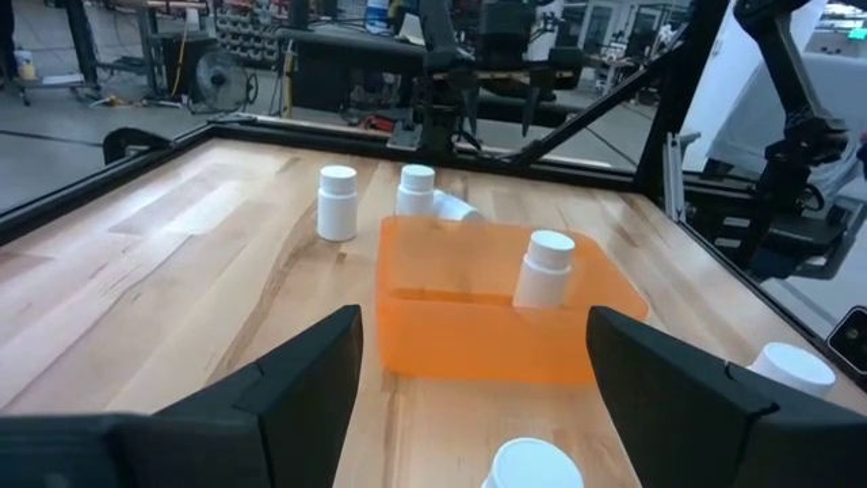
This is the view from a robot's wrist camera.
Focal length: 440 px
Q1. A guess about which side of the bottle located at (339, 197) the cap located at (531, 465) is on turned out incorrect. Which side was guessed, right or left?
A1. left

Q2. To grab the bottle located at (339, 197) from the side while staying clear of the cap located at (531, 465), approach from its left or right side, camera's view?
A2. left

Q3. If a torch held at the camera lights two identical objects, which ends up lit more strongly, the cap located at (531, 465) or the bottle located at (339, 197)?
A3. the cap

